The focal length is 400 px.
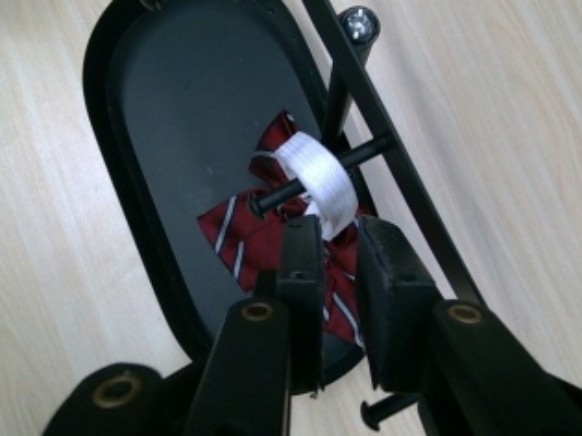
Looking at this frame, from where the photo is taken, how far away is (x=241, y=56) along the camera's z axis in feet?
0.956

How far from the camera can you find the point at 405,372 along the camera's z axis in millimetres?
77

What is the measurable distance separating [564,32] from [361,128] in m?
0.167

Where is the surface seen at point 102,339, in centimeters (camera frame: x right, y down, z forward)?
(-13.6, 8.8, 29.0)

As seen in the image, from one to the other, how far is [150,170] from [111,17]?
0.112 metres

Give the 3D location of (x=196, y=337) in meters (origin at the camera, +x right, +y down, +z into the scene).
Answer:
(-0.067, 0.085, 0.287)

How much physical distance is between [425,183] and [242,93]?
14.8 centimetres

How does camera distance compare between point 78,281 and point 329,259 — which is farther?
point 78,281

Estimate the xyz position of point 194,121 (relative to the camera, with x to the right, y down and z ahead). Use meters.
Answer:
(-0.069, -0.070, 0.291)

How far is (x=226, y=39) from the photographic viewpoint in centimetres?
29.2

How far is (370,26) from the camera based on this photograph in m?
0.118

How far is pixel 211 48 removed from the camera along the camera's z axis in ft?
0.958

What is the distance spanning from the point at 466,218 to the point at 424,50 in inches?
5.01

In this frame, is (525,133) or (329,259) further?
(525,133)

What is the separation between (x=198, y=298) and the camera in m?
0.287

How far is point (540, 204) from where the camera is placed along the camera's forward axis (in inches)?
11.33

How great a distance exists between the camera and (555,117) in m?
0.290

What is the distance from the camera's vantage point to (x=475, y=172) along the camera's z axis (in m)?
0.289

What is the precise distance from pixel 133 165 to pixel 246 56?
0.373ft

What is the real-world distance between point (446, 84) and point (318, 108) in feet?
0.316
